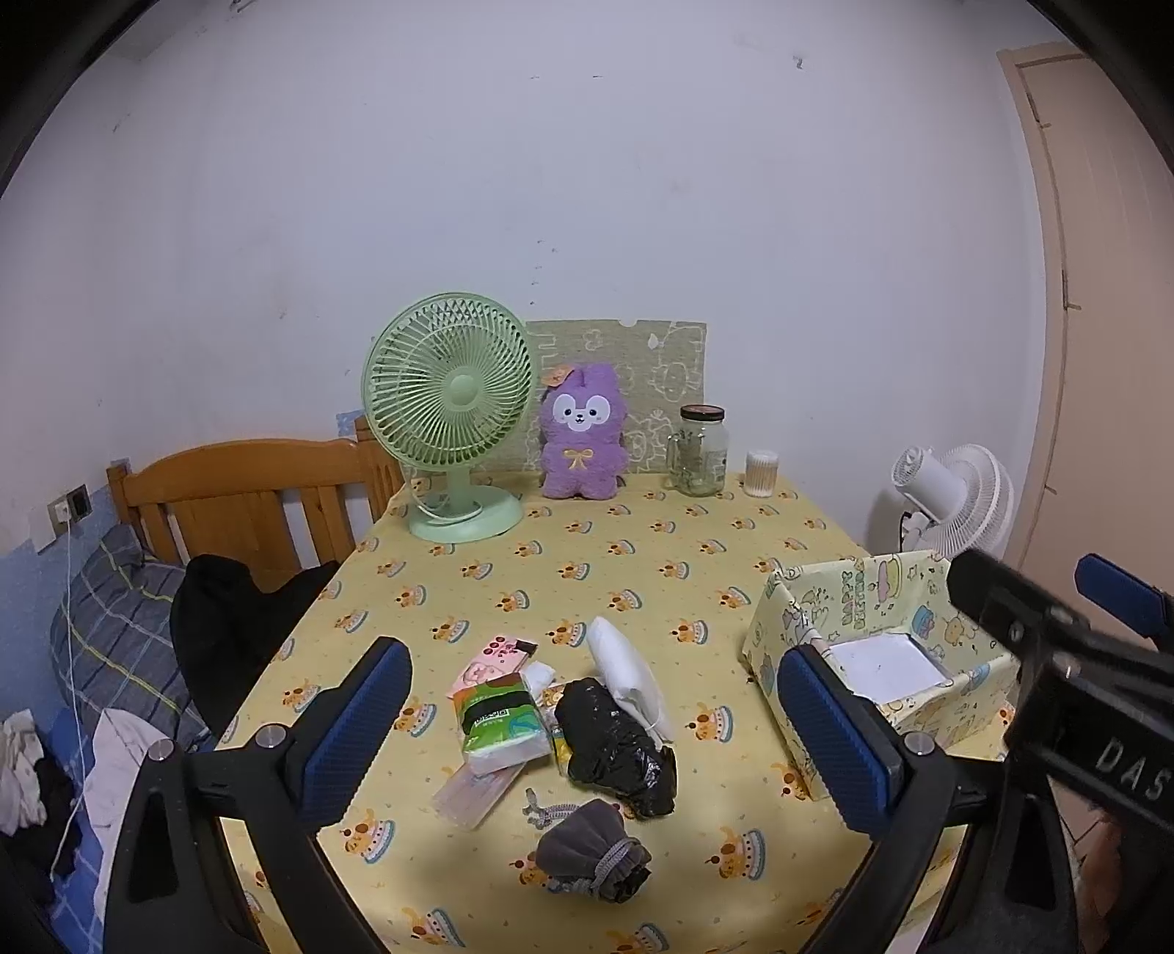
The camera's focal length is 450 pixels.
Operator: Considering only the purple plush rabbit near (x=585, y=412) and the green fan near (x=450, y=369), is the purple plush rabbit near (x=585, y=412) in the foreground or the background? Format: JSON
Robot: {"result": "the background"}
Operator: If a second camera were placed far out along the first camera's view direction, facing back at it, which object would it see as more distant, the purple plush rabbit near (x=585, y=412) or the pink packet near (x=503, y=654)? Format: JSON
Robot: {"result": "the pink packet"}
